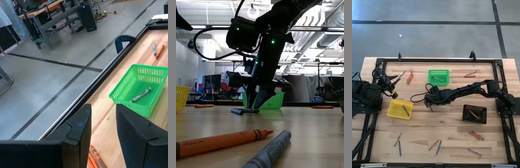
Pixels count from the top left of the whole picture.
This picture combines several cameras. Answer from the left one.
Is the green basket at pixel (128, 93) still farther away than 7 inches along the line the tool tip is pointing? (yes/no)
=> yes
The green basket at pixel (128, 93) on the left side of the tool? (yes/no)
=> no
